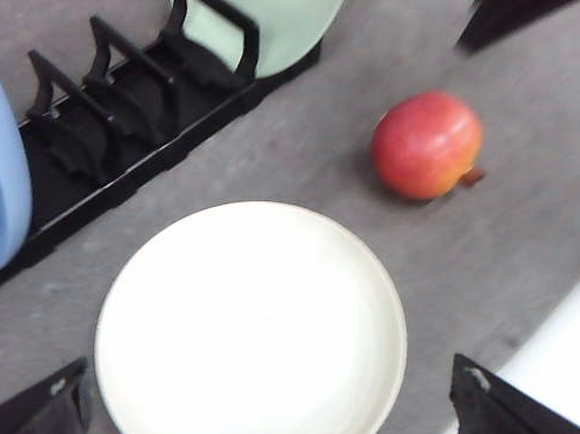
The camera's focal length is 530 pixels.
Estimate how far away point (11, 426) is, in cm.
9.2
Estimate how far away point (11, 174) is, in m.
0.294
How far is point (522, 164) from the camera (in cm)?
46.6
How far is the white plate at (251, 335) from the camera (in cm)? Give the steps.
Physical span ≈ 20.7 cm
Opposite edges: (95, 348), (405, 348)
Span in pixels = 405 − 95 = 310 px
Distance from the camera = focal length × physical span ÷ span in pixels = 530 × 20.7 ÷ 310 = 35.4 cm
